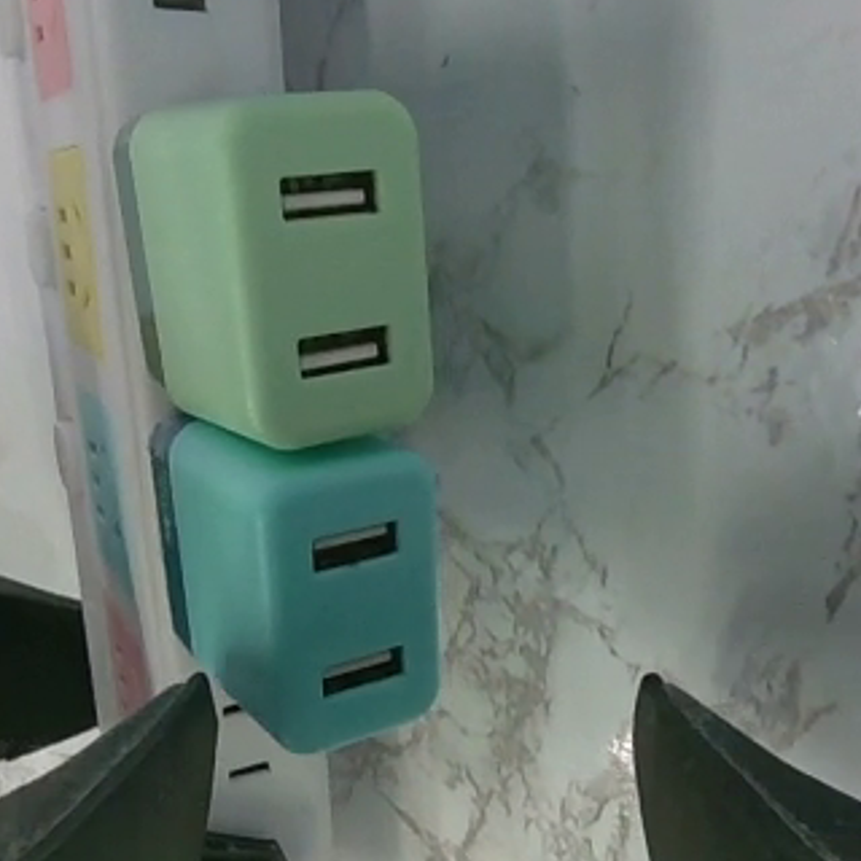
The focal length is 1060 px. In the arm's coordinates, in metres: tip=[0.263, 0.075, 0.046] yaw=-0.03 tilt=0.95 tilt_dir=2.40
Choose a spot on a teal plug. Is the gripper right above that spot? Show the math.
Teal plug: at (308, 587)
Spot straight below the gripper: (422, 708)
Error right in the image ≈ -0.005 m
Error up in the image ≈ 0.020 m
Image right, in the arm's axes = (cos(yaw), sin(yaw)) = (cos(-0.03), sin(-0.03)) = (1.000, -0.030)
Image up, in the arm's axes = (-sin(yaw), cos(yaw)) = (0.030, 1.000)
Move = error right × image right + error up × image up = -0.005 × (1.000, -0.030) + 0.020 × (0.030, 1.000) = (-0.004, 0.020) m
Goal = tip + move = (0.263, 0.075) + (-0.004, 0.020) = (0.259, 0.095) m
Distance to move = √((-0.004)² + 0.020²) = 0.02040 m
Lined up (within 0.02 m)? 0.02040 ≥ 0.02, so no
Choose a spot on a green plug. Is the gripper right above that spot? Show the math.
Green plug: at (281, 265)
Spot straight below the gripper: (422, 708)
Error right in the image ≈ -0.006 m
Error up in the image ≈ 0.061 m
Image right, in the arm's axes = (cos(yaw), sin(yaw)) = (cos(-0.03), sin(-0.03)) = (1.000, -0.030)
Image up, in the arm's axes = (-sin(yaw), cos(yaw)) = (0.030, 1.000)
Move = error right × image right + error up × image up = -0.006 × (1.000, -0.030) + 0.061 × (0.030, 1.000) = (-0.004, 0.061) m
Goal = tip + move = (0.263, 0.075) + (-0.004, 0.061) = (0.259, 0.136) m
Distance to move = √((-0.004)² + 0.061²) = 0.061 m
Lined up (within 0.02 m)? 0.061 ≥ 0.02, so no
